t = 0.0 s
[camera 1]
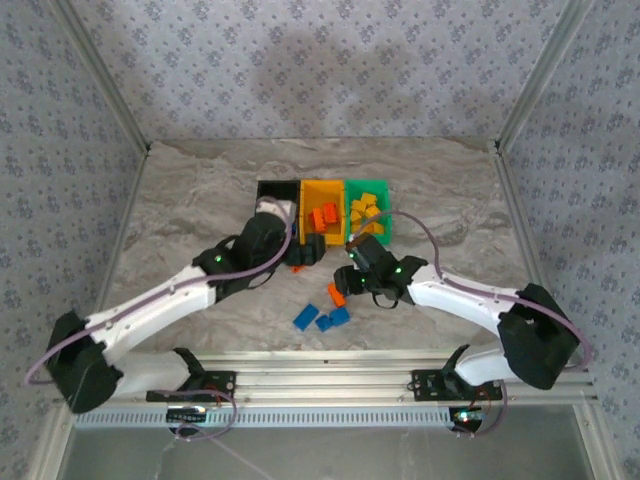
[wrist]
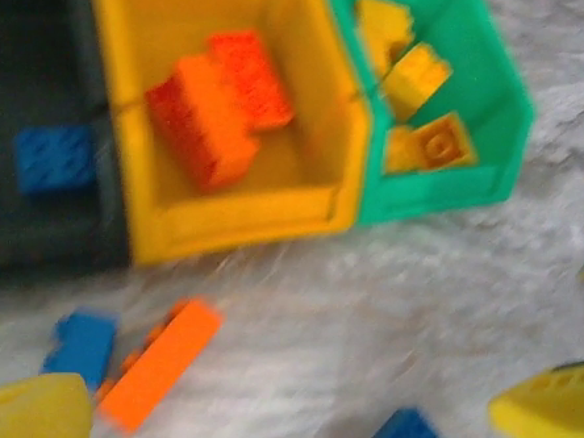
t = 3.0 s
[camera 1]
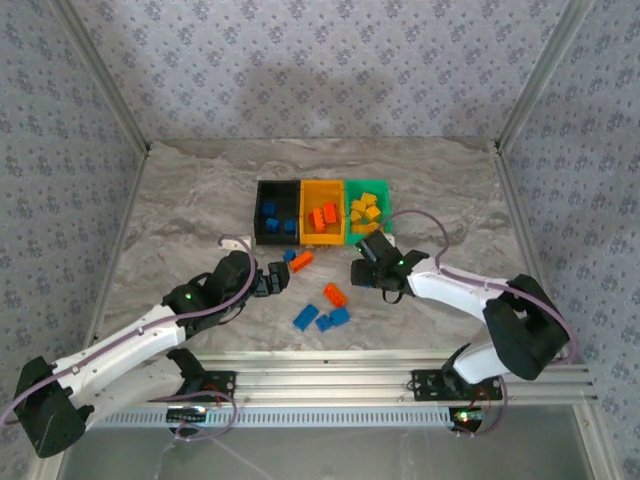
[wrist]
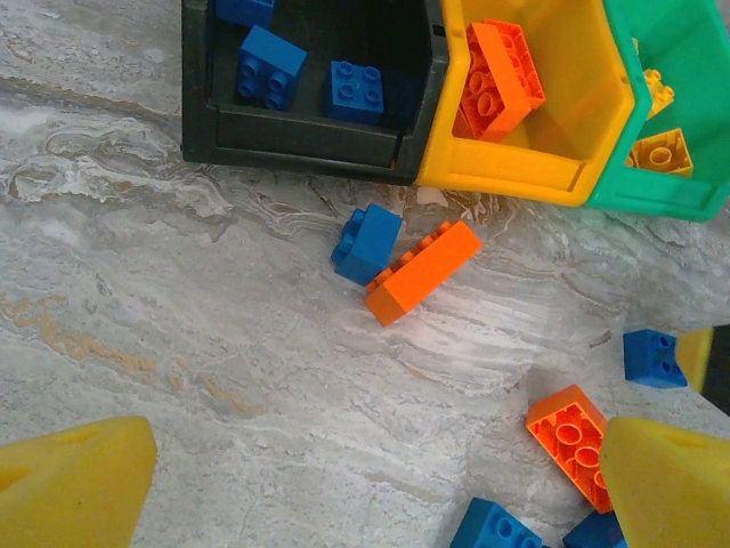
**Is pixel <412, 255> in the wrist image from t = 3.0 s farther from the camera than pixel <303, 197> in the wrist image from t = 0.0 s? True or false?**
false

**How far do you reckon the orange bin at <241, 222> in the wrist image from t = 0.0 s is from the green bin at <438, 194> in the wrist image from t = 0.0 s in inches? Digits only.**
5.0

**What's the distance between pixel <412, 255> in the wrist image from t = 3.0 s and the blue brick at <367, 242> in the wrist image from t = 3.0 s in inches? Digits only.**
1.1

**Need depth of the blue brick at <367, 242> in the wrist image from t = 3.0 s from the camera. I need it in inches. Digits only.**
8.8

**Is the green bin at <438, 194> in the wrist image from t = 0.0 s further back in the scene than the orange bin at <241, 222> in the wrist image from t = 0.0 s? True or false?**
true

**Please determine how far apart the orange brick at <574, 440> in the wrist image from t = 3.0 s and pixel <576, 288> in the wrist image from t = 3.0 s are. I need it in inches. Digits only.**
4.2

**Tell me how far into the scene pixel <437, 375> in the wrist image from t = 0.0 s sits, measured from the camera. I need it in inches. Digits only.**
12.2

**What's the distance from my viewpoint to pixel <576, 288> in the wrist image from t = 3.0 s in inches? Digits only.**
11.9

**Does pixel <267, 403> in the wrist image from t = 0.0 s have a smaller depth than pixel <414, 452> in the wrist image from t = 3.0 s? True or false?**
false

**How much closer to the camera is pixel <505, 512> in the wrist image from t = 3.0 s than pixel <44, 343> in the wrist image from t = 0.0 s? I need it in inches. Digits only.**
1.7

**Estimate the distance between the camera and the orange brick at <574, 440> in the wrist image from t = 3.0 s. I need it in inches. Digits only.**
9.4

